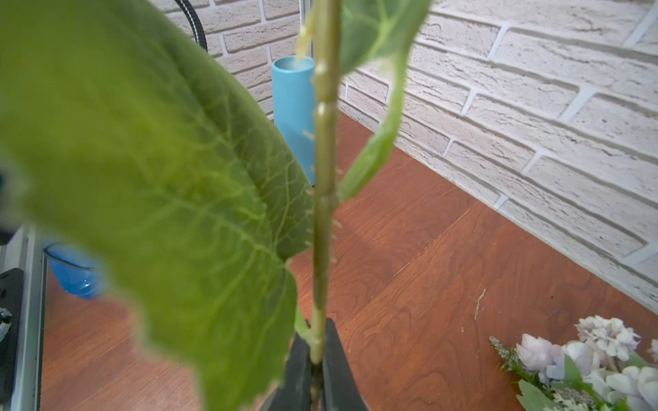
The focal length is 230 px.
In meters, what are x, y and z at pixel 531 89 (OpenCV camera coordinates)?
(0.312, -0.153, 0.335)

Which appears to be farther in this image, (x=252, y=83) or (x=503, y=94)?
(x=252, y=83)

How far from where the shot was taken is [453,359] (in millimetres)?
293

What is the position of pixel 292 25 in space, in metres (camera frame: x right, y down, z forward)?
(-0.072, -0.471, 0.659)

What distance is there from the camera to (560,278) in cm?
35.2

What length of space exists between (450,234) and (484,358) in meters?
0.176

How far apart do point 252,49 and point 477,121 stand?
1.860 feet

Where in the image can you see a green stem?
(324, 213)

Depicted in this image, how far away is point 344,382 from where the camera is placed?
65mm

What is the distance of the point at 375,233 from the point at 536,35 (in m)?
0.338

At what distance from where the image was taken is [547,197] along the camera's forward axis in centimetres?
37.7

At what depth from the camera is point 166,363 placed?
0.299 m

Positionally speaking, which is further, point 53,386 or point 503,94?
point 503,94

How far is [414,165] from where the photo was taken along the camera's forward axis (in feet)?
1.706

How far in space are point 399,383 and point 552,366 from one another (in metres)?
0.165

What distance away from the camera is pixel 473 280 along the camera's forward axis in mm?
355

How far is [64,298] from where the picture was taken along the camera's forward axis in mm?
356

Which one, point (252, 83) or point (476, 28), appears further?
point (252, 83)
